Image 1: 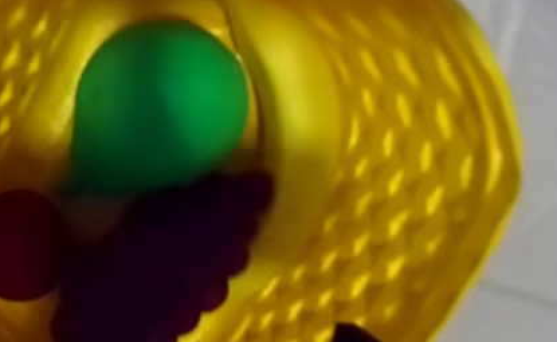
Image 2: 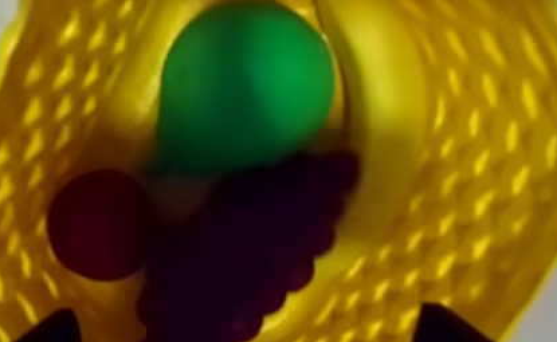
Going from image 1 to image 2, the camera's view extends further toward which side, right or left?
left

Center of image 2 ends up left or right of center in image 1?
left

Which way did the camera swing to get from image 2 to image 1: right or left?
right

